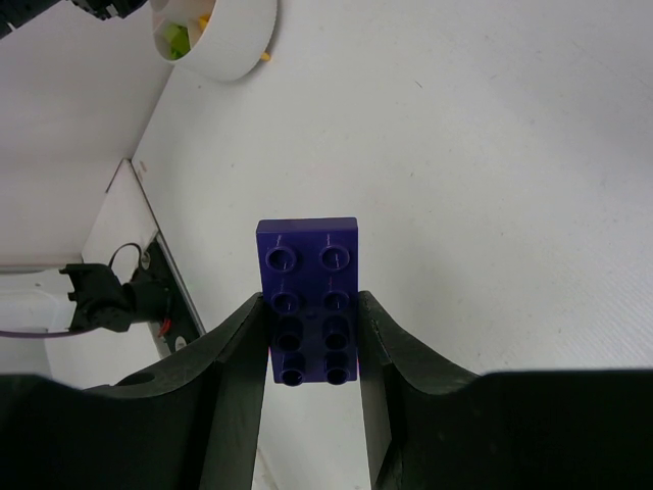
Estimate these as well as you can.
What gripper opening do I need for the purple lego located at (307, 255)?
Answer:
2.9 cm
